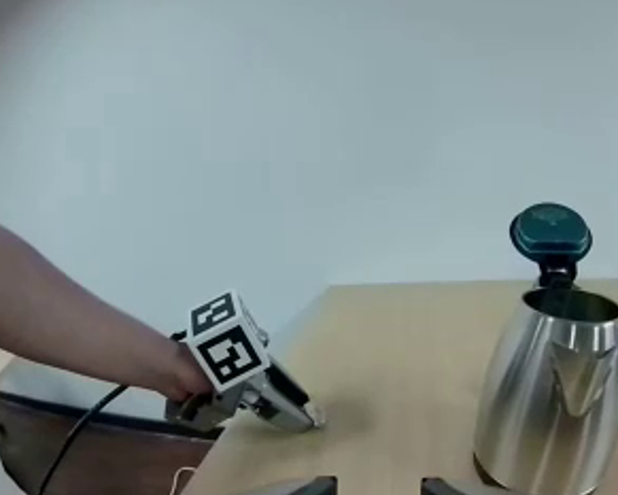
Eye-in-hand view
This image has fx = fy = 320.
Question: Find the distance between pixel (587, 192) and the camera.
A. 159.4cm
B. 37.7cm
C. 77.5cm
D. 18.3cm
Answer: C

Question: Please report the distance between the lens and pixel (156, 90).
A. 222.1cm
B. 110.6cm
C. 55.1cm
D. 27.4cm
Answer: B

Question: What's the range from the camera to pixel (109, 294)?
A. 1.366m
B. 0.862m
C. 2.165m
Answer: A

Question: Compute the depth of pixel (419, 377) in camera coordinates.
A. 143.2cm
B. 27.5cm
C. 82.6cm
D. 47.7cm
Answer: D

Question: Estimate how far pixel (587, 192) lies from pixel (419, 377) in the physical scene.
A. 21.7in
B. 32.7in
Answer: B

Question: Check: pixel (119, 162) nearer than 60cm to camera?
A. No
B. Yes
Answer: A

